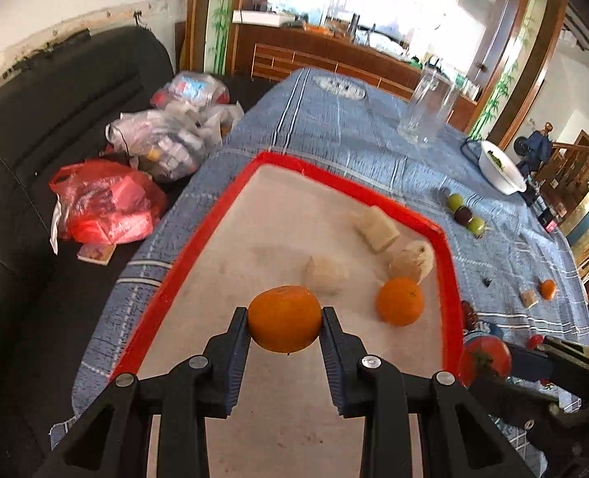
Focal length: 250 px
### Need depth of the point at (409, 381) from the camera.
70 mm

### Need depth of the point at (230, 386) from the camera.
68 mm

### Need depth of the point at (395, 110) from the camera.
498 mm

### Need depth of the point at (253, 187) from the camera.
212 mm

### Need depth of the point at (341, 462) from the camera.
104 mm

